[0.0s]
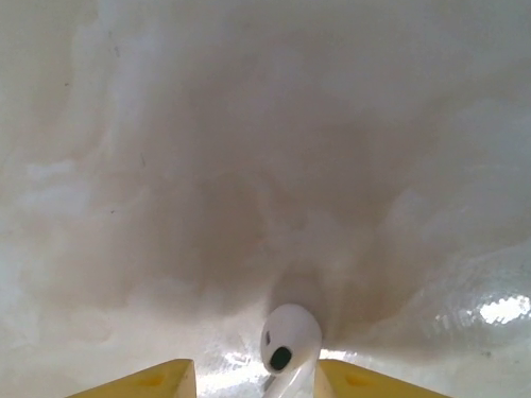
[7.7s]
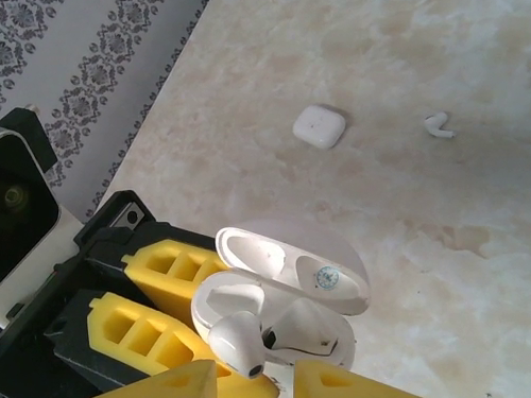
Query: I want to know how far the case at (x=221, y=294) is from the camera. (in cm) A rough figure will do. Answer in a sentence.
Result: The case at (x=221, y=294) lies at roughly 12 centimetres from the camera.
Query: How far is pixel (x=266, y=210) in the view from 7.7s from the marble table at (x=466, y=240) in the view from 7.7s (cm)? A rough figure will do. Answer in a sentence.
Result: The segment joining pixel (x=266, y=210) in the view from 7.7s and the marble table at (x=466, y=240) in the view from 7.7s has a length of 22 centimetres.
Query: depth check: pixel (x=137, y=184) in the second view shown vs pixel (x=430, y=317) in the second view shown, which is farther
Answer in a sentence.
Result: In terms of distance to the camera, between pixel (x=137, y=184) in the second view shown and pixel (x=430, y=317) in the second view shown the larger belongs to pixel (x=137, y=184) in the second view shown.
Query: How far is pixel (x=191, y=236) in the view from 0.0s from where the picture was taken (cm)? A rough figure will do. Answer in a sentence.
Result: Pixel (x=191, y=236) in the view from 0.0s appears at a camera distance of 10 centimetres.
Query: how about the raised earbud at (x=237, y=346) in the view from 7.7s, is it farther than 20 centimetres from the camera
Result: No.
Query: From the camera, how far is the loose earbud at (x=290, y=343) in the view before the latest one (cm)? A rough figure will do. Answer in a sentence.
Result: The photo places the loose earbud at (x=290, y=343) in the view before the latest one at a depth of 9 centimetres.
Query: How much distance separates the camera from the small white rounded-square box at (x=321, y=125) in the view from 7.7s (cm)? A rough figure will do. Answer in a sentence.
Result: The estimated depth of the small white rounded-square box at (x=321, y=125) in the view from 7.7s from the camera is 48 centimetres.
